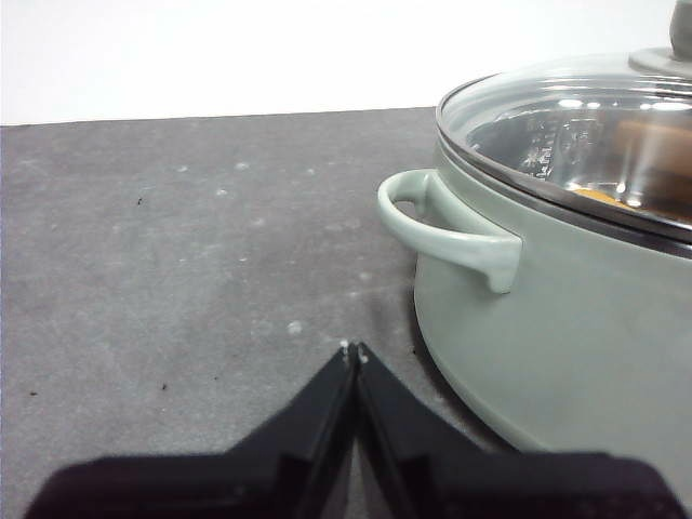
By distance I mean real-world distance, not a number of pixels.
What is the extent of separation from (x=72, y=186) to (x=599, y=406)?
0.528 metres

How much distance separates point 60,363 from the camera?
0.299 metres

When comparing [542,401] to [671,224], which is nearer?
[671,224]

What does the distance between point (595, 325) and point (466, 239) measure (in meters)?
0.053

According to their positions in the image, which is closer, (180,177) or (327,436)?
(327,436)

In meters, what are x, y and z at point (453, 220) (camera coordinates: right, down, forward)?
(0.042, -0.017, 0.207)

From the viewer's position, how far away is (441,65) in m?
0.746

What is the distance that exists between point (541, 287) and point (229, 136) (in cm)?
54.9

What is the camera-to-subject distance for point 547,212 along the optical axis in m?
0.171

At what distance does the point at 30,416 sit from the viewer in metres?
0.266

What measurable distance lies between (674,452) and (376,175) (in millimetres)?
409

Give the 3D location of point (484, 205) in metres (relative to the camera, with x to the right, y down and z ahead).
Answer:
(0.052, -0.021, 0.195)

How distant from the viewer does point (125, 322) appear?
332mm

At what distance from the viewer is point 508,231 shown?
0.185m

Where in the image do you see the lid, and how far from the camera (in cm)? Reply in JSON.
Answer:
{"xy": [584, 131], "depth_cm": 32.0}

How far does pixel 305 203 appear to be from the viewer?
0.483 m

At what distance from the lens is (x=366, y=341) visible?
31.5cm

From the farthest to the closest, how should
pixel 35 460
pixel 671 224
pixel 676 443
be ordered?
pixel 35 460, pixel 676 443, pixel 671 224
